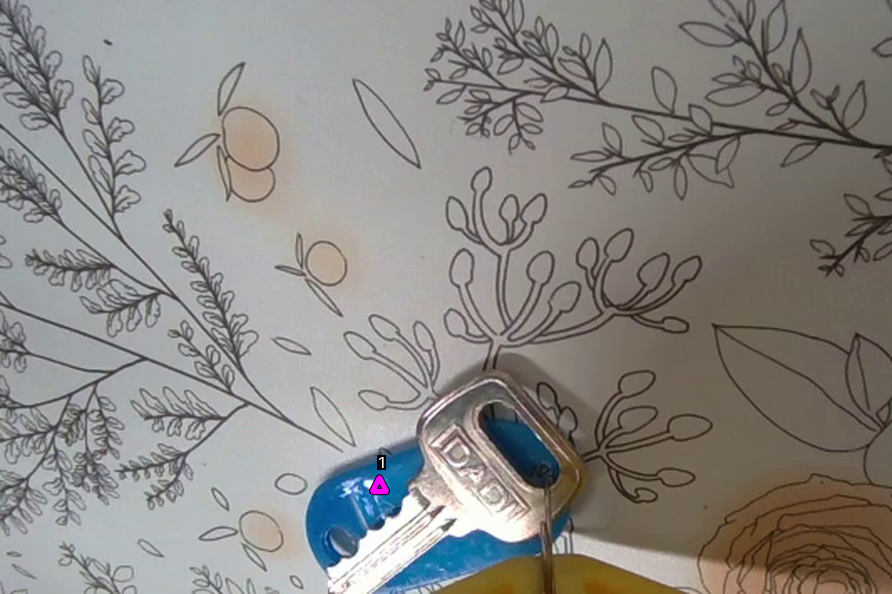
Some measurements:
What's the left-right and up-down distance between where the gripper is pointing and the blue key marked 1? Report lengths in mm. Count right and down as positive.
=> -27, -5
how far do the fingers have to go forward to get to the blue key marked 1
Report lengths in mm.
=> 17
